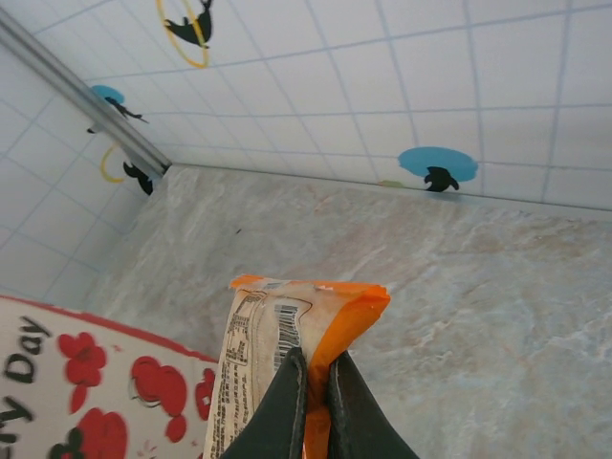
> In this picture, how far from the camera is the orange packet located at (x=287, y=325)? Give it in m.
0.102 meters, roughly.
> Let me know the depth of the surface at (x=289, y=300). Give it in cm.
Its depth is about 10.7 centimeters.
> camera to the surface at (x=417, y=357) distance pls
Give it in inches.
About 13.9 inches.
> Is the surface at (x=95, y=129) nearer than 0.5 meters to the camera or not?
no
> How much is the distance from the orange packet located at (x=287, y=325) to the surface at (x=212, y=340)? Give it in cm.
Best guess: 39.8 centimeters.
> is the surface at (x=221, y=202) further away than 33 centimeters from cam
yes
